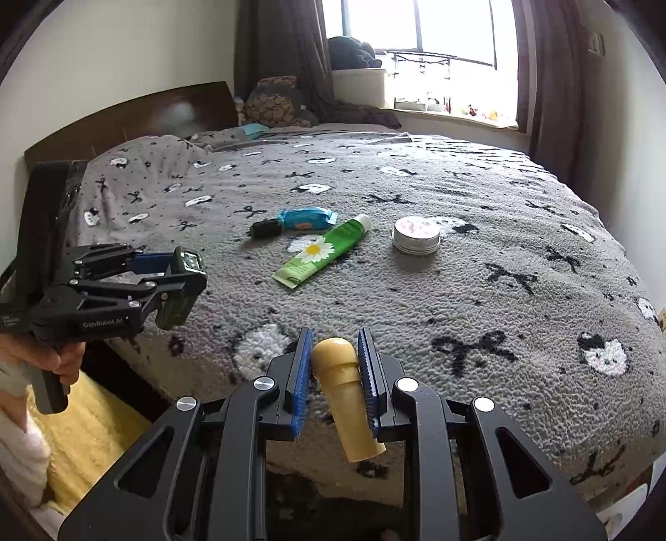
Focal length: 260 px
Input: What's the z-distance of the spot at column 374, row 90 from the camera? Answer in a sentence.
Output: The estimated depth of the spot at column 374, row 90 from the camera is 141.9 cm.
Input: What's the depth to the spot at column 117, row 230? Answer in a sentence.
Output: The distance between the camera and the spot at column 117, row 230 comes out to 51.2 cm.
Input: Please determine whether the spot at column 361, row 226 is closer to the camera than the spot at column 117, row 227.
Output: Yep.
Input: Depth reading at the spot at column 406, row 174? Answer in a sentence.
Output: The image puts the spot at column 406, row 174 at a depth of 59.5 cm.
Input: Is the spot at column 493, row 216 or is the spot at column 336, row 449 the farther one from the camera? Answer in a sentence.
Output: Comparing how far the spot at column 493, row 216 and the spot at column 336, row 449 are from the camera, the farther is the spot at column 493, row 216.
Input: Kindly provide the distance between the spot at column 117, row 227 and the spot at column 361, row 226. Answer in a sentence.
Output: A string stretched from the spot at column 117, row 227 to the spot at column 361, row 226 would measure 66.9 cm.
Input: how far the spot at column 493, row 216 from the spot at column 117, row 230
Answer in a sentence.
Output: A straight line from the spot at column 493, row 216 to the spot at column 117, row 230 would be 89.3 cm long.
